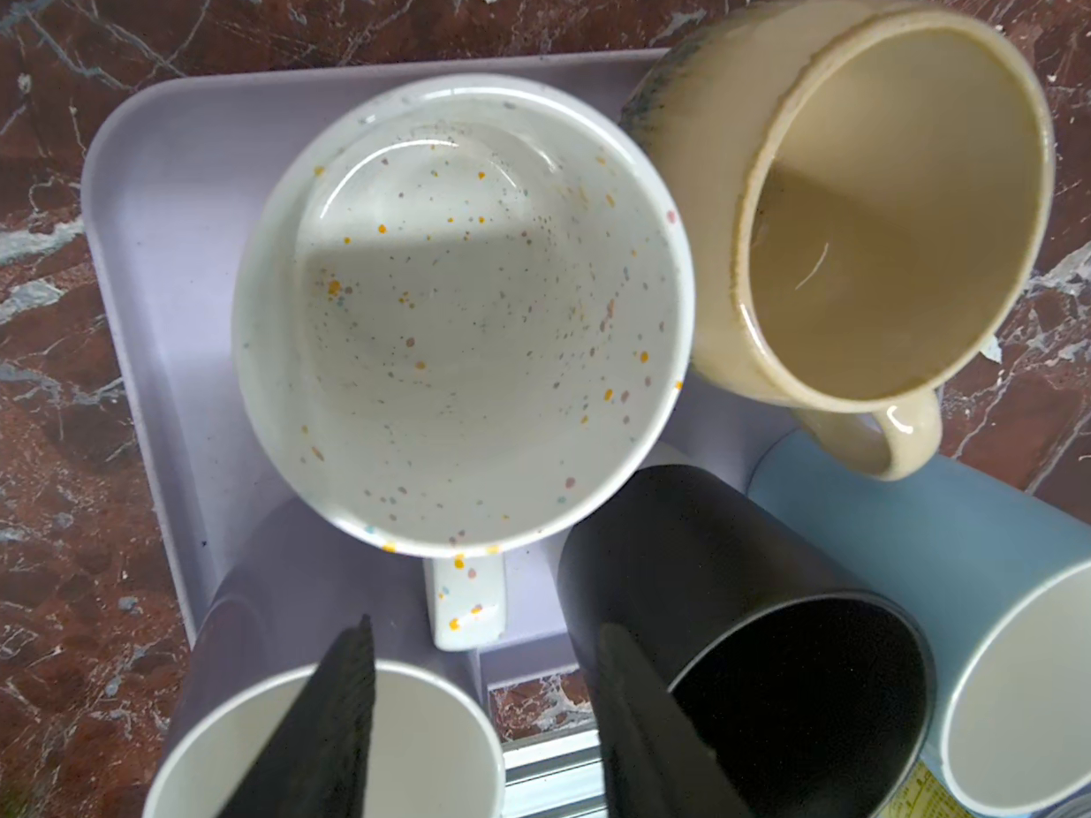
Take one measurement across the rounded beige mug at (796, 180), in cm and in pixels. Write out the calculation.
Actual span ≈ 10.6 cm
Edge pixels: (633, 94), (1017, 297)
Apparent span = sqrt((1017 - 633)^2 + (297 - 94)^2) = 434 px
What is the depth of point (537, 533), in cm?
12.7
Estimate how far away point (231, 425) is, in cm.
20.3
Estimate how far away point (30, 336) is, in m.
0.186
